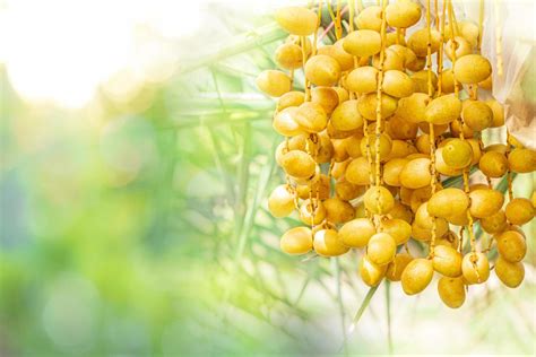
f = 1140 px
I wonder if the spot at pixel (521, 86) is further away from the camera than the spot at pixel (89, 235).
yes
Between the spot at pixel (63, 288) and the spot at pixel (391, 86), how much farther out is the latter?
approx. 23.2cm
The date palm fruit at (296, 20) is how far from the camera?
approx. 91.6cm
Distance between the date palm fruit at (296, 20) and the spot at pixel (391, 86) please
approx. 10.3cm
